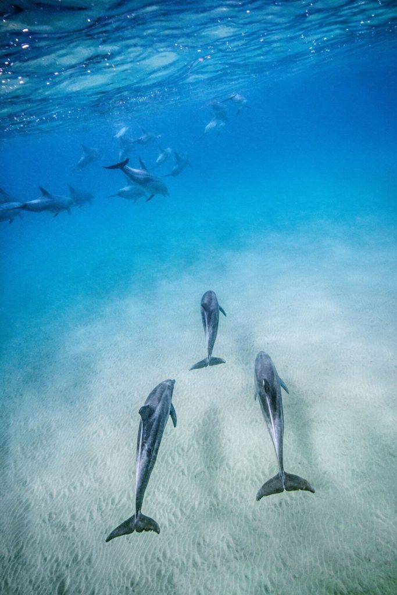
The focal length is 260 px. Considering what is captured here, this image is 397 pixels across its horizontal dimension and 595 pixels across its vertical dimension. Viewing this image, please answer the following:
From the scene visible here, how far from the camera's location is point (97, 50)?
11.6m

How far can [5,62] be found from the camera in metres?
10.4

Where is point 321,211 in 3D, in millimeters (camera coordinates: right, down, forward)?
(9950, -7003, 20906)

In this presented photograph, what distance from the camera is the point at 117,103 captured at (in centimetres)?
2295

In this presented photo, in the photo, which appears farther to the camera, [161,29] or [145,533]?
[161,29]

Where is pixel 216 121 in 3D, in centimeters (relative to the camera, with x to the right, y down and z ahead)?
(99, -971, 1419)

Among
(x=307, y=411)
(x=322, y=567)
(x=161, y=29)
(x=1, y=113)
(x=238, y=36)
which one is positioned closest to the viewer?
(x=322, y=567)

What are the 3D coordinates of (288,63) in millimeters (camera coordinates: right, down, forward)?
(9233, -24131, 26578)

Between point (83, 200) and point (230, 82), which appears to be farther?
point (230, 82)

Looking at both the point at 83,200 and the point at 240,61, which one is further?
the point at 240,61

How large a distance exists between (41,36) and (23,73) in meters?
3.53

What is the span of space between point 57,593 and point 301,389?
4.68m

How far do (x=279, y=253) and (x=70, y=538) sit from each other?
13.5 m

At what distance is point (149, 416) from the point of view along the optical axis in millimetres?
3377

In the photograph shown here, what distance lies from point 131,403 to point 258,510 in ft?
11.2

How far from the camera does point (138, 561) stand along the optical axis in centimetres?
337

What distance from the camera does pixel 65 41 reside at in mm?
10047

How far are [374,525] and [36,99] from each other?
75.0 feet

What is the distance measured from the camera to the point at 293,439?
13.9 ft

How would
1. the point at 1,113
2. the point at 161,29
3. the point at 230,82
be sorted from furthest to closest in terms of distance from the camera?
the point at 230,82, the point at 1,113, the point at 161,29

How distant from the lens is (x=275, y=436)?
3098mm

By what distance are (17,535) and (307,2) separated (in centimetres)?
2067

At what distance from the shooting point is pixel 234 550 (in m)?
3.27
